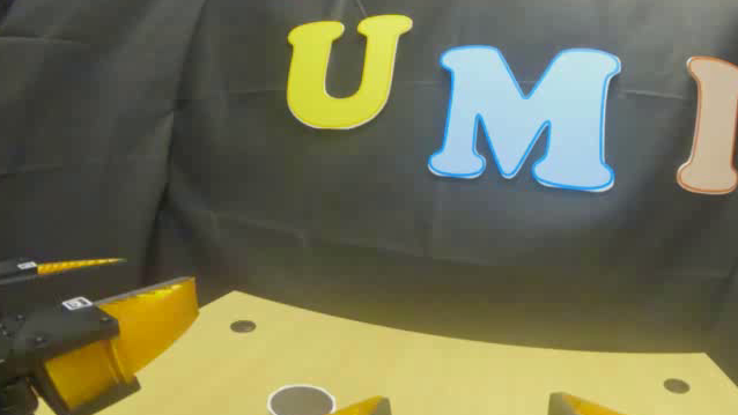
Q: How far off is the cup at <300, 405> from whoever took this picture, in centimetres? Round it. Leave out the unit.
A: 37
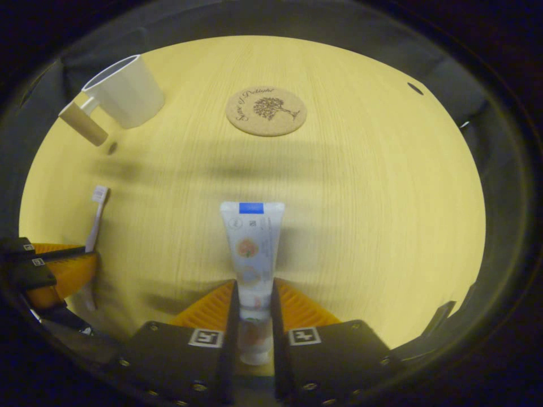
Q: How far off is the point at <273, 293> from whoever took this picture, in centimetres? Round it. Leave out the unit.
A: 12
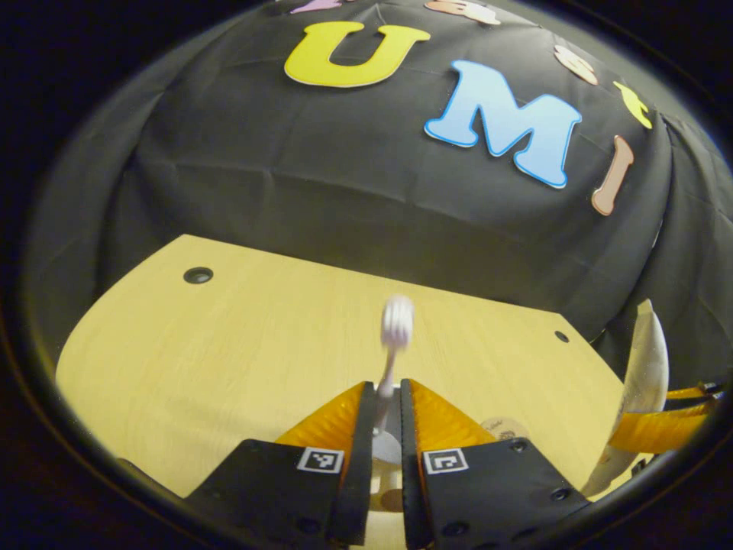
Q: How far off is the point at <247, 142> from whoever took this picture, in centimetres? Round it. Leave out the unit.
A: 45
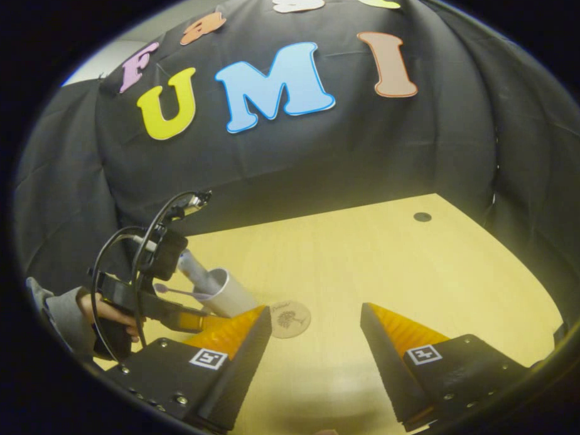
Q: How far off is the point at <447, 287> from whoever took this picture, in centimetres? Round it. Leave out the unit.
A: 25
